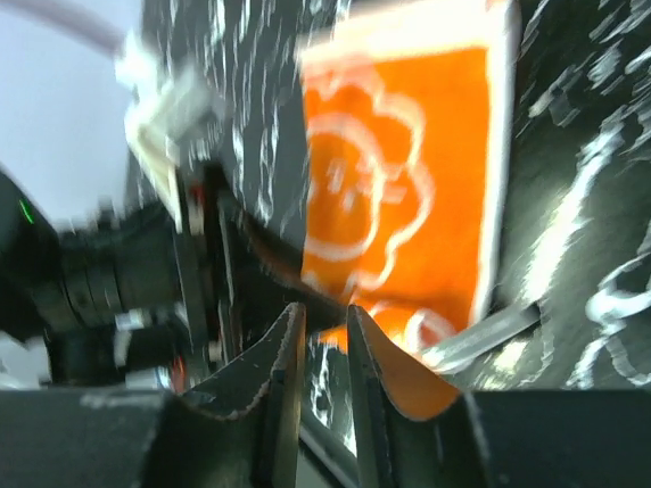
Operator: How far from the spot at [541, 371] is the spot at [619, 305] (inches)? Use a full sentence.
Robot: Measured in 3D, the distance from the spot at [619, 305] to the spot at [541, 371] is 2 inches.
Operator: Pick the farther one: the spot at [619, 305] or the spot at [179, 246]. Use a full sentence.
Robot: Between the spot at [619, 305] and the spot at [179, 246], the object deeper in the scene is the spot at [179, 246].
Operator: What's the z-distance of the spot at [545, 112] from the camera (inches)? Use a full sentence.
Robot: Seen from the camera, the spot at [545, 112] lies at a depth of 9 inches.
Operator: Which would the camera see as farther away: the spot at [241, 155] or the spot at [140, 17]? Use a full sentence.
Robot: Out of the spot at [241, 155] and the spot at [140, 17], the one further from the camera is the spot at [140, 17].
